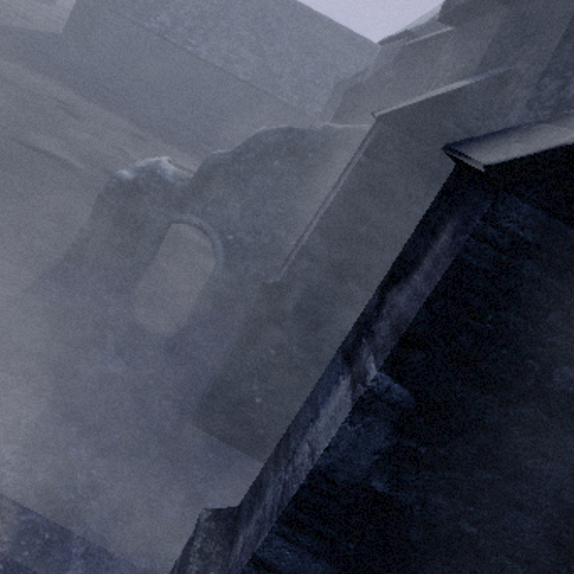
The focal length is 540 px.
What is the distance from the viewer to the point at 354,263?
22.1 feet

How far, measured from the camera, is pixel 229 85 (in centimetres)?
3138

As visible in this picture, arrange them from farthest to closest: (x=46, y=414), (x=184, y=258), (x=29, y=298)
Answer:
(x=184, y=258) > (x=29, y=298) > (x=46, y=414)

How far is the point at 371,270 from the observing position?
6760 mm

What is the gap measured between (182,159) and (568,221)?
1865cm

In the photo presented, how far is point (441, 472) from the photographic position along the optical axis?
2.53m

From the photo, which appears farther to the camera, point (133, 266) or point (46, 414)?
point (133, 266)

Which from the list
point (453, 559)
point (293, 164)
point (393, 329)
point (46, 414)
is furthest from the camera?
point (293, 164)

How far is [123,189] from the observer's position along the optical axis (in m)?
9.50

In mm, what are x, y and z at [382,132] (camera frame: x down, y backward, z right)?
(-1810, -6093, 1098)

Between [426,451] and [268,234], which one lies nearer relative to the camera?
[426,451]

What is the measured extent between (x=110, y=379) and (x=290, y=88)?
2814 centimetres

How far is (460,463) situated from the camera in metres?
2.50

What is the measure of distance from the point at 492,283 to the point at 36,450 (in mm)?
5468

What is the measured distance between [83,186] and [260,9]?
26939 millimetres

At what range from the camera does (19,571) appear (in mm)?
4982

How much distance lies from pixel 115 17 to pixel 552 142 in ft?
113

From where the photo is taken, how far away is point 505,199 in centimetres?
205

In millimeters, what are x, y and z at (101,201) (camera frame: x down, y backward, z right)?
(-1561, -9320, -3337)

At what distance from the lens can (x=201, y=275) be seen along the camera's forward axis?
11.8 m

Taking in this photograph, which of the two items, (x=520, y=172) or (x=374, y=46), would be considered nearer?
(x=520, y=172)

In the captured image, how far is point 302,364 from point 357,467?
4759mm

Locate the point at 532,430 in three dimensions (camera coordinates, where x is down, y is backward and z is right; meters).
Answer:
(0.55, -2.42, 0.98)
